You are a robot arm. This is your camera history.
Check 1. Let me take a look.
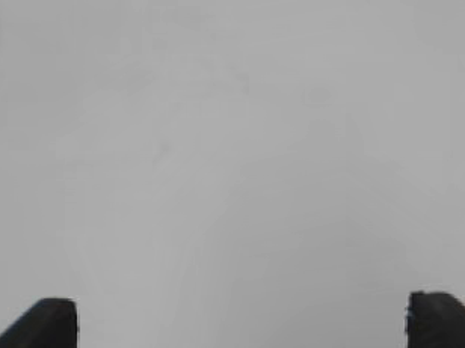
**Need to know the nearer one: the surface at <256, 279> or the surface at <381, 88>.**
surface at <256, 279>

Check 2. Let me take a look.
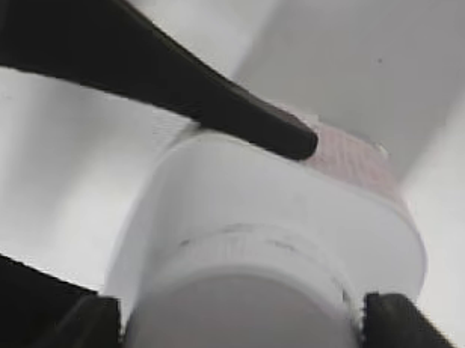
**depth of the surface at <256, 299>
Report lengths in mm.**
115

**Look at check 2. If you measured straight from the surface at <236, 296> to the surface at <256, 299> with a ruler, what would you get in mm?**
3

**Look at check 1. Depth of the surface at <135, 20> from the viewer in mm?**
522

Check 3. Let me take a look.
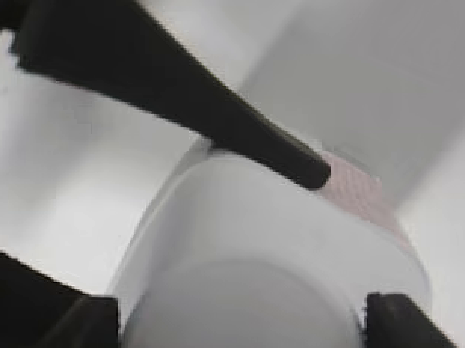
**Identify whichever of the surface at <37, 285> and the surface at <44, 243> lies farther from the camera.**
surface at <44, 243>

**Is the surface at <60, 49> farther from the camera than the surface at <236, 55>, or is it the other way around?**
surface at <236, 55>

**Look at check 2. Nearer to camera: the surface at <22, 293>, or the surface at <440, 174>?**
surface at <22, 293>

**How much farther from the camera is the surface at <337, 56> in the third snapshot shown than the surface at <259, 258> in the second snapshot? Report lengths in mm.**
132

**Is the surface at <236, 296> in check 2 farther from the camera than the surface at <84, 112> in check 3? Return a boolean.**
False

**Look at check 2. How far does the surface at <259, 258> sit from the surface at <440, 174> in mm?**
147

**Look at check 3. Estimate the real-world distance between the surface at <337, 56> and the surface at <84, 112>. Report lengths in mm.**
92

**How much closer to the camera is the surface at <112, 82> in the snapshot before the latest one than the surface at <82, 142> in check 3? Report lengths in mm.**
124

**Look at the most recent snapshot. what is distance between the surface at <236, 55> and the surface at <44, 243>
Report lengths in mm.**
101

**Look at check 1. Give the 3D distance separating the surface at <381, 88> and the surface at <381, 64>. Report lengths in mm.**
23

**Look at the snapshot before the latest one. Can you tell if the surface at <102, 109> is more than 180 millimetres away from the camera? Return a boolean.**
True

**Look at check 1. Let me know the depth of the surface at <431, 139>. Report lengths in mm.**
458

